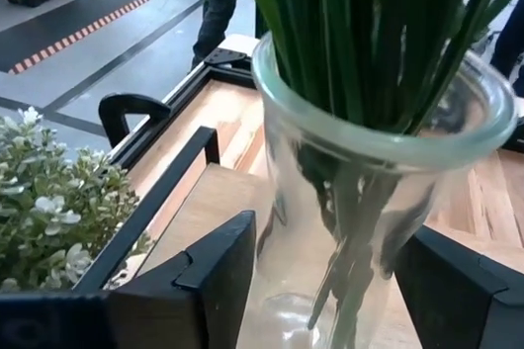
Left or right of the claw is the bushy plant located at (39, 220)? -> left
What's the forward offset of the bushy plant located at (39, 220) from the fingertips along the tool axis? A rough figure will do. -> 4 centimeters
